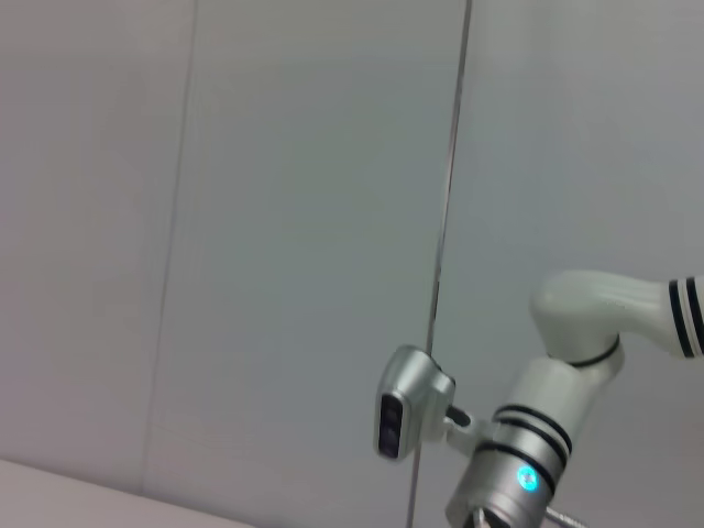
Question: I'm wondering how far the point at [512, 64] is from the point at [156, 24]. (in inches) Number only.
Answer: 19

Question: Say which is nearer to the lens: the point at [184, 383] or the point at [589, 388].
Answer: point at [589, 388]

Question: Measure the straight-line distance from the point at [151, 185] to the point at [129, 90]. (in inches) Number only.
Answer: 5

Question: Check whether the distance from the camera to the point at [156, 24] exceeds 50 in. True or false?
Answer: False.

